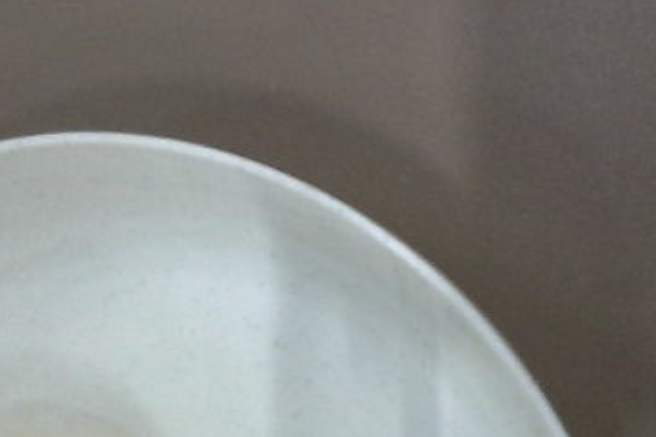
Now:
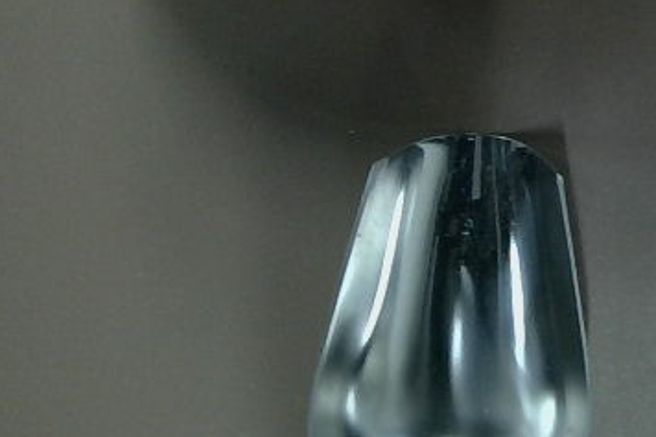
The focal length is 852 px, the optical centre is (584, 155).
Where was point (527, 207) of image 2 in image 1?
out of view
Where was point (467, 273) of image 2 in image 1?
out of view
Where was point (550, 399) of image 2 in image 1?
out of view
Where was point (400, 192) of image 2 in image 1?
out of view
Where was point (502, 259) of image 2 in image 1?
out of view
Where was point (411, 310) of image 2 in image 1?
out of view
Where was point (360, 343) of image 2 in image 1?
out of view
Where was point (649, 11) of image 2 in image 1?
out of view
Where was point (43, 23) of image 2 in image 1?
out of view
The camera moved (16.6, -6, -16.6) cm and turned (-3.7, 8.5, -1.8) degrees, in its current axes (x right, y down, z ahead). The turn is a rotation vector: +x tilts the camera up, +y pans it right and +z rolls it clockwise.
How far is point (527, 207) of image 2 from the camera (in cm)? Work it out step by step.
In image 1: out of view, so can't triangulate
Depth by eye ≈ 31.5 cm
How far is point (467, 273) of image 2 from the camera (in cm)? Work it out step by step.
In image 1: out of view, so can't triangulate
Depth by eye ≈ 30.8 cm
